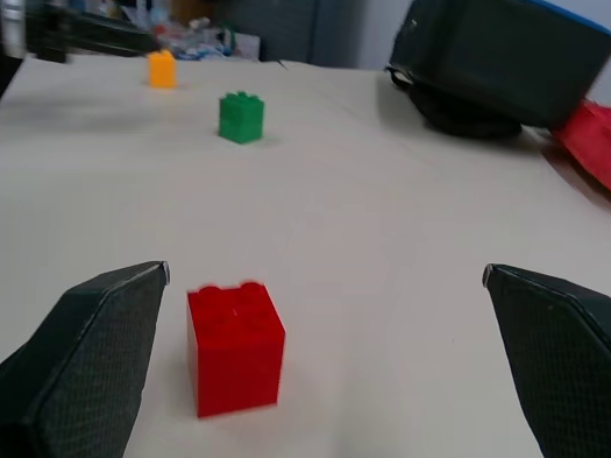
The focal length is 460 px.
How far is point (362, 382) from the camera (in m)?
0.192
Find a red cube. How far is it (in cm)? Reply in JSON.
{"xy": [236, 346], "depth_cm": 14.4}
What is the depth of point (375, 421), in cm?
17.7
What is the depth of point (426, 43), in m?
0.464
